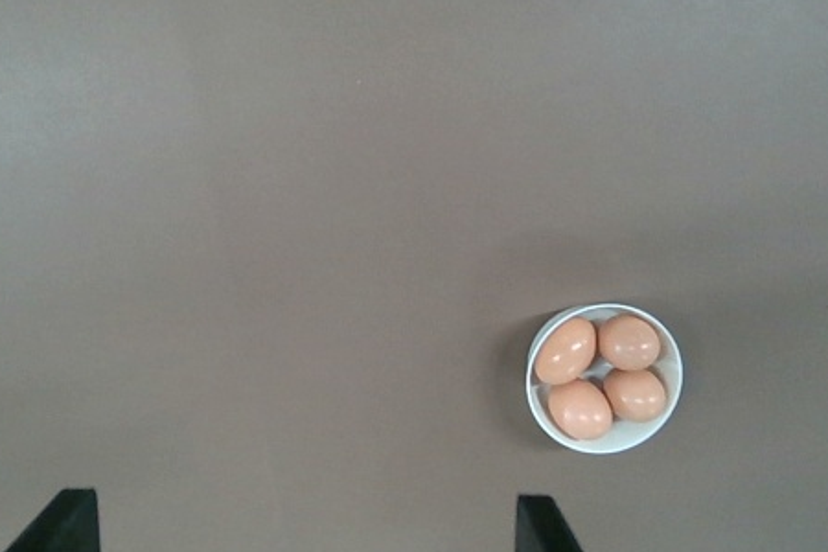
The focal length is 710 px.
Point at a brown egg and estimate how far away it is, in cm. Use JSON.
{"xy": [632, 346], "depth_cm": 53.0}
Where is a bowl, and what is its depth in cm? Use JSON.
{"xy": [626, 435], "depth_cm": 55.3}
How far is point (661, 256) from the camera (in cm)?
56.8
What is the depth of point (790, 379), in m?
0.585
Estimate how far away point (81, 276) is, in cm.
57.0
